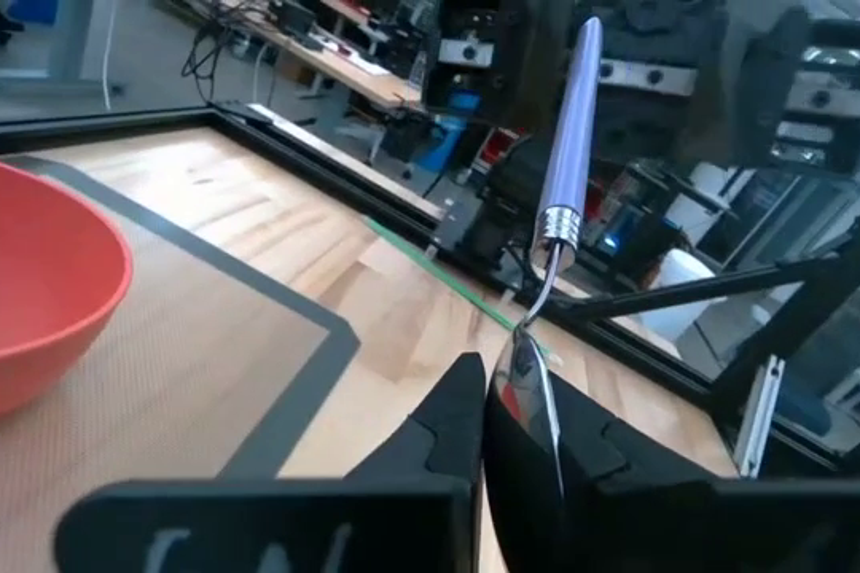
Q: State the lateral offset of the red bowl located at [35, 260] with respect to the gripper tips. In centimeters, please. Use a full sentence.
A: To line the gripper up with the red bowl, it needs to move 22.4cm left.
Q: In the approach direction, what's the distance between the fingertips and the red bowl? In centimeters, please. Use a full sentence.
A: The axial distance from the jaws to the red bowl is 15.4cm.
